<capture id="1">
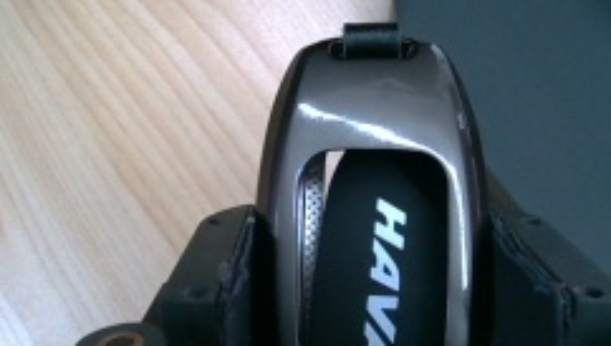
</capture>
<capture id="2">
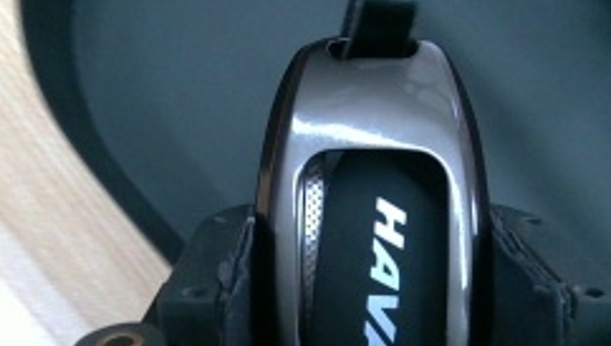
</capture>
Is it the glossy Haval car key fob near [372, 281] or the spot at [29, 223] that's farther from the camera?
The spot at [29, 223]

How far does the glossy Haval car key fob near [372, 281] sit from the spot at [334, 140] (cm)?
2.3 centimeters

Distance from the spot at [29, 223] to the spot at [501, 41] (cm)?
15.0 centimeters

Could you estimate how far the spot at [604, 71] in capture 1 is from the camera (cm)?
22.0 centimeters

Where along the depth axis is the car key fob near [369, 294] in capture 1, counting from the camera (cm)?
8.2 centimeters

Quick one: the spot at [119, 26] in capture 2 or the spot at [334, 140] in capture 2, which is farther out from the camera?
The spot at [119, 26] in capture 2

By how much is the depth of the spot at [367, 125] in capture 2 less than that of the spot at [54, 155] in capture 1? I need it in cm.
14.7 centimeters

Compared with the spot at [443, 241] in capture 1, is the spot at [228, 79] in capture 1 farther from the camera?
Yes

